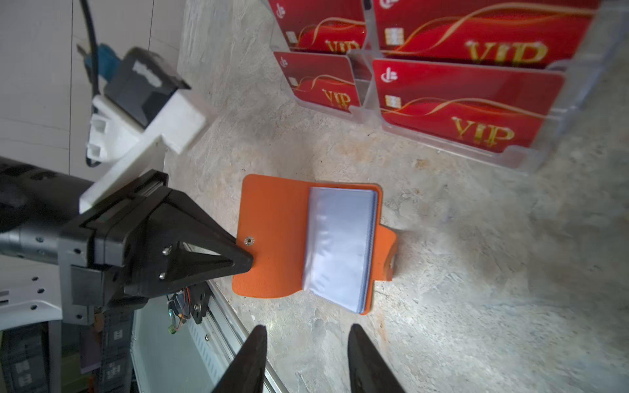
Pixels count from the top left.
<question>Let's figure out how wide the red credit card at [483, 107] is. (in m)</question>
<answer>0.044 meters</answer>
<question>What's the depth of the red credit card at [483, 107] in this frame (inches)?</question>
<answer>4.3 inches</answer>
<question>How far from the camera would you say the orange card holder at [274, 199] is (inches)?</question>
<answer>7.1 inches</answer>
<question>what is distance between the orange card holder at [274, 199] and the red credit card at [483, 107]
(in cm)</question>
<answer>14.1 centimeters</answer>
